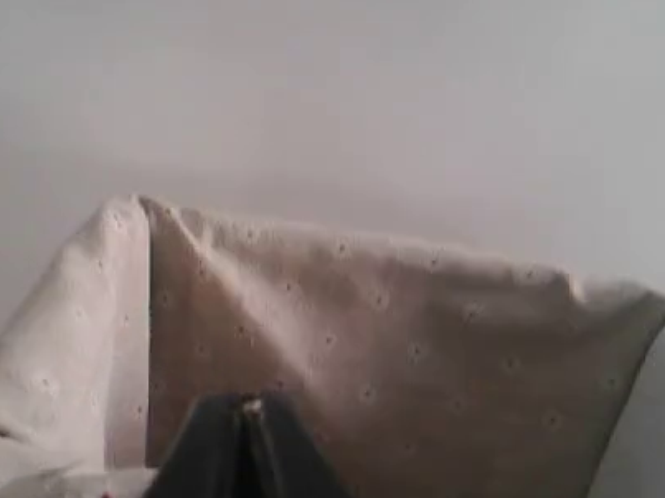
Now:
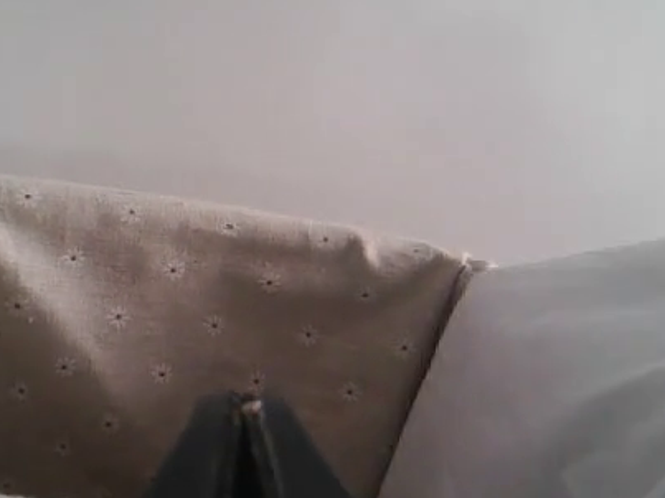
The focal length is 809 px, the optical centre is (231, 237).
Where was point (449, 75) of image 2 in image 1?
[617, 86]
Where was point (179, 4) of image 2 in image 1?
[338, 34]
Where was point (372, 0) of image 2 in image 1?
[533, 17]
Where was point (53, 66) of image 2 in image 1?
[221, 99]
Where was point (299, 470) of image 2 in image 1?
on the gripper
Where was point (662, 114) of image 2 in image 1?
out of view
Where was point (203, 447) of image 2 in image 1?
on the gripper
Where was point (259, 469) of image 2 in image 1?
on the gripper
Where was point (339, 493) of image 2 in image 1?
on the gripper
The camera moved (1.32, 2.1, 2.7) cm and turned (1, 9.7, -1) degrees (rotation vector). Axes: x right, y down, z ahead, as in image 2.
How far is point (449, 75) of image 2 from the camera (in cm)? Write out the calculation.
In image 1: (617, 86)
Lens distortion: small
Without the rotation = (617, 86) rotated by (-1, -9.7, 1) degrees = (461, 115)
Shift in y = 115 - 75 = 40 px
Pixels from centre = 115 - 237 = -122 px
Depth = (focal length · move down - pixels from centre · move ahead) / shift = (809 · 2.1 - (-122) · 2.7) / 40 = (1698.9 - (-329.4)) / 40 = 2028.3 / 40 = 50.7 cm
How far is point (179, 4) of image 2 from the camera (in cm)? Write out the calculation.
In image 1: (338, 34)
Lens distortion: small
Without the rotation = (338, 34) rotated by (-1, -9.7, 1) degrees = (204, 51)
Shift in y = 51 - 4 = 47 px
Pixels from centre = 51 - 237 = -186 px
Depth = (focal length · move down - pixels from centre · move ahead) / shift = (809 · 2.1 - (-186) · 2.7) / 47 = (1698.9 - (-502.2)) / 47 = 2201.1 / 47 = 46.8 cm
